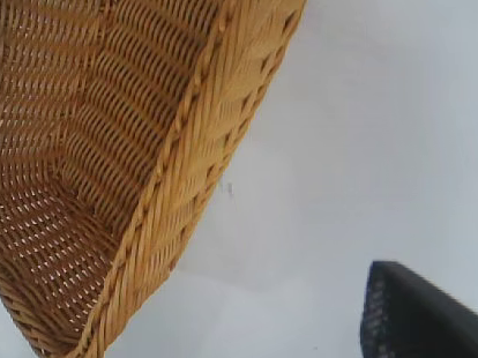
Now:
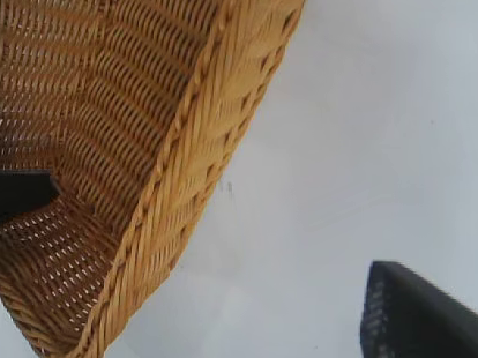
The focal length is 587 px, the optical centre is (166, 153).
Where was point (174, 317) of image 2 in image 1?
[174, 319]
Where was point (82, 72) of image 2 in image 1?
[82, 73]
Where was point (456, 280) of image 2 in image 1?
[457, 281]
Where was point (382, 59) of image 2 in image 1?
[383, 60]
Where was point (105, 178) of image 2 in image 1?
[105, 179]
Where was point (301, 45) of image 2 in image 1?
[302, 46]
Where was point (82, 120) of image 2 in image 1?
[82, 121]
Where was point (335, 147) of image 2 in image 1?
[335, 148]
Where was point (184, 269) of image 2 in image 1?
[184, 271]
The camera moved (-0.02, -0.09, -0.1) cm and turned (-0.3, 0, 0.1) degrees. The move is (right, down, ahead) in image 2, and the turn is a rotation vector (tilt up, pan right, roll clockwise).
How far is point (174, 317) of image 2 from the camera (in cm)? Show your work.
In image 1: (174, 319)
Lens distortion: small
Corrected for the turn = (174, 319) rotated by (0.3, 0, -0.1) degrees = (174, 316)
Disparity in y = 316 - 317 = -1 px, too small to triangulate
Depth by eye ~ 35.4 cm
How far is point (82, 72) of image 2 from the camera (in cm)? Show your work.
In image 1: (82, 73)
Lens distortion: small
Corrected for the turn = (82, 73) rotated by (0.3, 0, -0.1) degrees = (82, 70)
Disparity in y = 70 - 72 = -2 px, too small to triangulate
Depth by eye ~ 39.4 cm
